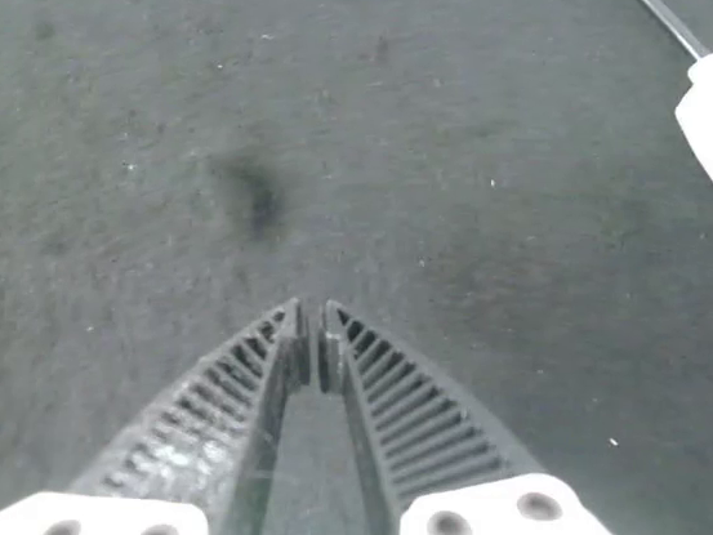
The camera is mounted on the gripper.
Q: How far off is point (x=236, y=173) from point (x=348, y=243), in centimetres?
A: 4.7
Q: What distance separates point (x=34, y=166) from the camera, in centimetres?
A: 21.2
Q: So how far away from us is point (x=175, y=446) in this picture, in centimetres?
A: 8.9
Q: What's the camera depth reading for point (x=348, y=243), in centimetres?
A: 18.6
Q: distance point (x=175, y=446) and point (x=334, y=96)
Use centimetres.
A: 14.0
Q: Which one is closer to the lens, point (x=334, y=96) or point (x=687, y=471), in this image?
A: point (x=687, y=471)
